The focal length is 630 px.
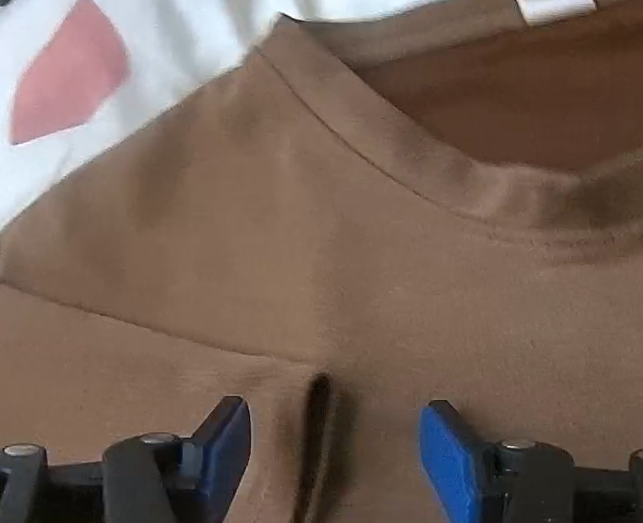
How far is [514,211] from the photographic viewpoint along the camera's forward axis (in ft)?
0.57

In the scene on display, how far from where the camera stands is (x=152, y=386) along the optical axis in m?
0.20

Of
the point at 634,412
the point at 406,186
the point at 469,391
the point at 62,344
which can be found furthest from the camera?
the point at 62,344

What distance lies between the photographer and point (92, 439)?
207 mm

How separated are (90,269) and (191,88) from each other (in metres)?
0.09

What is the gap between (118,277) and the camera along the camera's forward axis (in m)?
0.23

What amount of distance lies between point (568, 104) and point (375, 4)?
0.332 ft

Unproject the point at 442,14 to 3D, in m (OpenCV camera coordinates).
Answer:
(0.044, -0.091, 0.217)

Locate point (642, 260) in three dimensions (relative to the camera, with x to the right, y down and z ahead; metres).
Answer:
(0.085, 0.000, 0.152)

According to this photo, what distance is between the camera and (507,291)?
16.7 centimetres

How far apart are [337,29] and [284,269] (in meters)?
0.10

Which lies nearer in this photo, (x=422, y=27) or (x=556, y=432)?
(x=556, y=432)

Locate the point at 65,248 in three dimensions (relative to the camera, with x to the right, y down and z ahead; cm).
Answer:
(-10.6, -0.6, 24.5)

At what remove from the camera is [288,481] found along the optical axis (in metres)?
0.17

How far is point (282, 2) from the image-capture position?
0.863ft

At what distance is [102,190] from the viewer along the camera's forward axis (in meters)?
0.25

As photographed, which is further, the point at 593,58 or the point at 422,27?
the point at 422,27

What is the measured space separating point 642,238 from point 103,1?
0.26 m

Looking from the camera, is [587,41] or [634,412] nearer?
[634,412]

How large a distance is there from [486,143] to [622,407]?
90 mm

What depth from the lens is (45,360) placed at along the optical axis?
0.747 ft

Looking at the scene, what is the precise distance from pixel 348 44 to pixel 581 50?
0.290 ft

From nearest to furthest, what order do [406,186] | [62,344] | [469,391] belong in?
[469,391] → [406,186] → [62,344]
